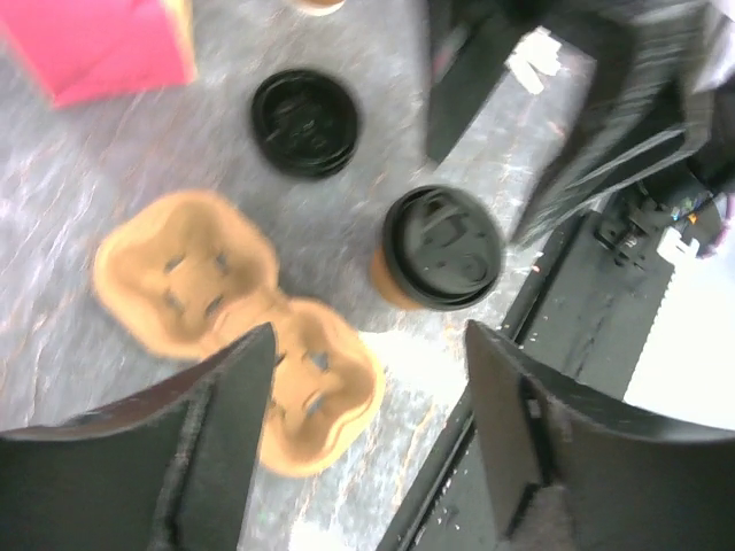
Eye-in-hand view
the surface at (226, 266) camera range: 35.3 cm
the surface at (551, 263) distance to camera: 44.2 cm
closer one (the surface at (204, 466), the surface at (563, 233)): the surface at (204, 466)
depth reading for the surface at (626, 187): 46.7 cm
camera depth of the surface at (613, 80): 13.0 cm
